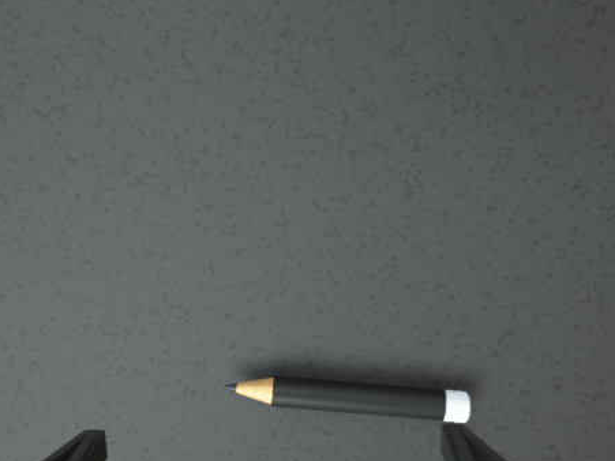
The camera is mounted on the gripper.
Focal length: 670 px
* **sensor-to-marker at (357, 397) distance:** 290 millimeters.
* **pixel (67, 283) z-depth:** 290 millimeters.
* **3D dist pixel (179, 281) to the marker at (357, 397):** 92 millimeters.
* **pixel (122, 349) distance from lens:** 298 millimeters.
